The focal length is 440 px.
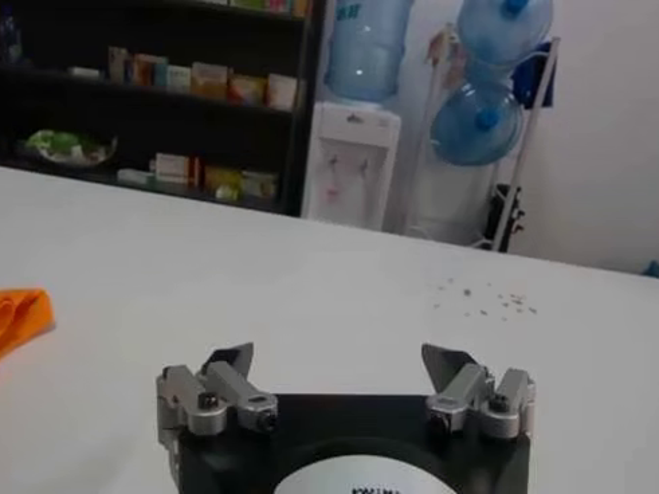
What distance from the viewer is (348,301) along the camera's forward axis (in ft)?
1.426

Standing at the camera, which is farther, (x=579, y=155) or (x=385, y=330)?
(x=579, y=155)

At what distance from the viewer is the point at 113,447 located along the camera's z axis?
0.787ft

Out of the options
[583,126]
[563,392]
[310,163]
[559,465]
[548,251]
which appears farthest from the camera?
[548,251]

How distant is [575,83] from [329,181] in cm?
103.2

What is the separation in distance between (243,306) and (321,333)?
7.6 centimetres

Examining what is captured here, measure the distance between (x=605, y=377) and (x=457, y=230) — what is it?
5.355 feet

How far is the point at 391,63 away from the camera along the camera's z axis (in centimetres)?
148.8

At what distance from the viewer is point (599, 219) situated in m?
1.887

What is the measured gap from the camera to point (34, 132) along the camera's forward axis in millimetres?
1955

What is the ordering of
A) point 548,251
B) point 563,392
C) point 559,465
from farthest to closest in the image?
point 548,251 → point 563,392 → point 559,465

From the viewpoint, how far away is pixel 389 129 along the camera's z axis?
1.468m

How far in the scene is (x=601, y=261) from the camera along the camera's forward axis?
76.77 inches

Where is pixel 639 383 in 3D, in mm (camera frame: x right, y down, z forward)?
(264, 116, 377)

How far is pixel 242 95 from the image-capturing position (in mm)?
1734

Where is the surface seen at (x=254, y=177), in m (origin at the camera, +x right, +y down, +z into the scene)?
(-0.315, -0.288, 1.830)

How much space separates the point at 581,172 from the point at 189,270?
1841mm

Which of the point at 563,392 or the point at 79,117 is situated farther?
the point at 79,117

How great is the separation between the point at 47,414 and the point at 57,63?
6.844ft

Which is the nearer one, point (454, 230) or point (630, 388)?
point (630, 388)

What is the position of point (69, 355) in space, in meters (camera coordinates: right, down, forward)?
(-0.184, 0.076, 0.303)

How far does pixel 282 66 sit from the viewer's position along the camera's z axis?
1764 mm

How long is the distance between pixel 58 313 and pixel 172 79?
1.621m
